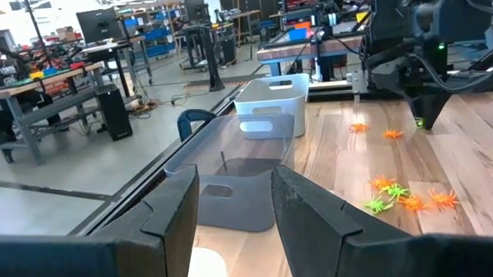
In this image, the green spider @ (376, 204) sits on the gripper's right.
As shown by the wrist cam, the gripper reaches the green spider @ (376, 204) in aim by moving down.
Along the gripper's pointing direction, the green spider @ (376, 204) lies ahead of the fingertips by 8 in.
